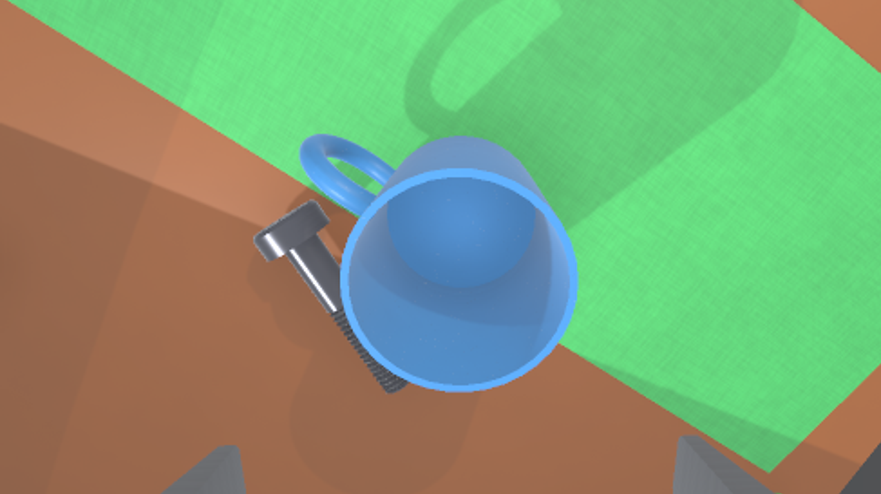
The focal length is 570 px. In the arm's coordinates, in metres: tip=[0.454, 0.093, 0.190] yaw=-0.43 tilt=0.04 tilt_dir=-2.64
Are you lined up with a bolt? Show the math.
Bolt: pixel (319, 274)
Going straight down, the gripper lands at: (463, 220)
Error right in the picture ≈ -0.074 m
Error up in the picture ≈ -0.021 m
Picture right, in the arm's axes = (cos(yaw), sin(yaw)) = (cos(-0.43), sin(-0.43)) = (0.909, -0.417)
Picture up, in the arm's axes = (-sin(yaw), cos(yaw)) = (0.417, 0.909)
Move = error right · picture right + error up · picture up = -0.074 · (0.909, -0.417) + (-0.021) · (0.417, 0.909) = (-0.076, 0.012) m
New position = tip + move = (0.454, 0.093) + (-0.076, 0.012) = (0.378, 0.105) m
Distance to move = √((-0.076)² + 0.012²) = 0.077 m
Lined up (within 0.02 m)? 0.077 ≥ 0.02, so no
